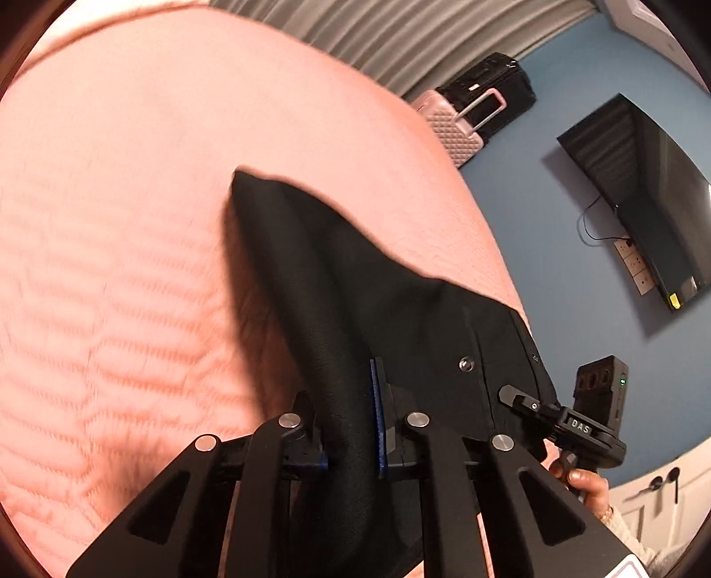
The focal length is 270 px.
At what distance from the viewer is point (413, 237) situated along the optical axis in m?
0.345

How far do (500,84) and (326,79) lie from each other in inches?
45.98

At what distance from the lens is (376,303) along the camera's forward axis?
191 mm

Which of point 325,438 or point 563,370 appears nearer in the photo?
point 325,438

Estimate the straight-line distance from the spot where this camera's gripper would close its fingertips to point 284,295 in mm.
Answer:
52

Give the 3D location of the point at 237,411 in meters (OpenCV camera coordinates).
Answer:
(-0.062, 0.056, 0.122)

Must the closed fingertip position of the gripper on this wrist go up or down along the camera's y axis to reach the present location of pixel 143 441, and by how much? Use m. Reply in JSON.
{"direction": "down", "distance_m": 0.029}

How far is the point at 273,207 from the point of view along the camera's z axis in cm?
16.6

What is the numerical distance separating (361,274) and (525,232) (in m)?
1.316

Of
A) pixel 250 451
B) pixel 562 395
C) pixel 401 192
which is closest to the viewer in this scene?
pixel 250 451

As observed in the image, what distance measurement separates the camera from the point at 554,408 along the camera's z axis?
23.3 cm

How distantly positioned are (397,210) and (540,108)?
63.57 inches

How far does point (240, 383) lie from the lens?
5.16 inches

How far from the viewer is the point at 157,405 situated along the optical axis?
98 millimetres

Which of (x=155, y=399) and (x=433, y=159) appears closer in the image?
(x=155, y=399)

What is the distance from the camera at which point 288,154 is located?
256mm

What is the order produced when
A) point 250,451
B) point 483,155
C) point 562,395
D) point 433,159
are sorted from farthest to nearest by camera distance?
1. point 483,155
2. point 562,395
3. point 433,159
4. point 250,451

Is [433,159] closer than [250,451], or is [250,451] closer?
[250,451]

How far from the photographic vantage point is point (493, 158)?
134.2cm

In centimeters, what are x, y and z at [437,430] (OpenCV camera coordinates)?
(2.2, 3.7, 7.0)

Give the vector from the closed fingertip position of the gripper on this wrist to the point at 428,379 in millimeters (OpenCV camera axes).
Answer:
(51, 23, 63)

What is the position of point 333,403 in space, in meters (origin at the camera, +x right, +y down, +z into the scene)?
(-0.009, 0.035, 0.089)

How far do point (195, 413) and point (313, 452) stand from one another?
0.259ft

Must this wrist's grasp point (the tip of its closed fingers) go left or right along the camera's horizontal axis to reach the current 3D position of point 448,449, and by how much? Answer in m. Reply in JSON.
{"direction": "right", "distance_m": 0.024}

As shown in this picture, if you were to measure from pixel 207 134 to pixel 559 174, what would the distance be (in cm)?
149.7

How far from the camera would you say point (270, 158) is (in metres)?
0.234

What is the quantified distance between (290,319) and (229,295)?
0.171 feet
